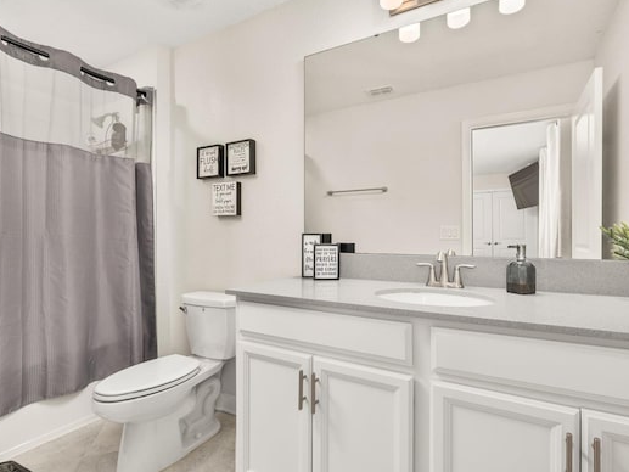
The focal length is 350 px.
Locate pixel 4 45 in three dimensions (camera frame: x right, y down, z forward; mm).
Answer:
(-1430, -879, 1740)

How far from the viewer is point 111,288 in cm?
211

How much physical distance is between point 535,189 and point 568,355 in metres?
0.74

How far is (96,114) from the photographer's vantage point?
2.12 meters

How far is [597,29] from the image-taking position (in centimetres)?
124

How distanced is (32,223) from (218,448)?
57.2 inches

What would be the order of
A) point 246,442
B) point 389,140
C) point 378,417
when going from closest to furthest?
1. point 378,417
2. point 246,442
3. point 389,140

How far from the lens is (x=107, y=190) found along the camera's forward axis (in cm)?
212

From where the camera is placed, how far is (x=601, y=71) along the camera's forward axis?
1.22 metres

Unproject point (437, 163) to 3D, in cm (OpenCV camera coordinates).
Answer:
(54, -32, 153)

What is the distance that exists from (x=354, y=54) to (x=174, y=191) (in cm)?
144

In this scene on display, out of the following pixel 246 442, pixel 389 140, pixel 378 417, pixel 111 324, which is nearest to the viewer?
pixel 378 417

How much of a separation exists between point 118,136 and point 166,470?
72.1 inches

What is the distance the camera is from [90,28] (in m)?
2.24

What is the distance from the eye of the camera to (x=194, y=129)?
236 centimetres

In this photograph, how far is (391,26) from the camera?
1675 millimetres

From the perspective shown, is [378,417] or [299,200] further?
[299,200]

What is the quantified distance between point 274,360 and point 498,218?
1036 millimetres

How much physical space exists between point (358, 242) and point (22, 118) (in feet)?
5.69

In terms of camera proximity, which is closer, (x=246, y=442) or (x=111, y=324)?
(x=246, y=442)

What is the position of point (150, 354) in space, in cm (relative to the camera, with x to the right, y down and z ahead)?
(-105, 77, 232)

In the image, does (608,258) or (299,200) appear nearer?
(608,258)

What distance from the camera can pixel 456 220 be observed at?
4.84 feet
